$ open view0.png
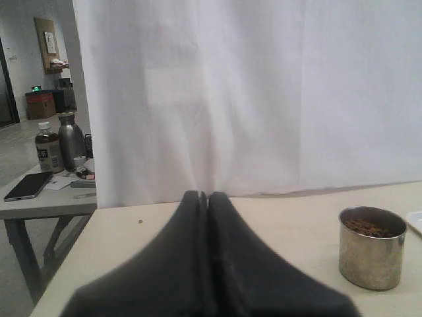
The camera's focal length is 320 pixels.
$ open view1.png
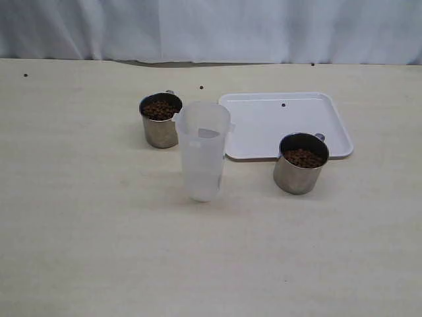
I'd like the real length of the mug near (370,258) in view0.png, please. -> 11.2 cm
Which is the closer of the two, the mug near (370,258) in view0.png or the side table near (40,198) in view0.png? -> the mug
